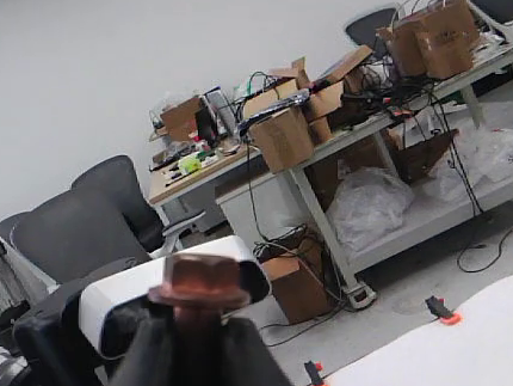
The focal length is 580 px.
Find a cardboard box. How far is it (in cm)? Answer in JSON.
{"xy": [285, 142], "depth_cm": 219.9}
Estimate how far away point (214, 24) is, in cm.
357.7
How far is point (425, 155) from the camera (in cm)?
263.9
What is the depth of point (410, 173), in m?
2.697
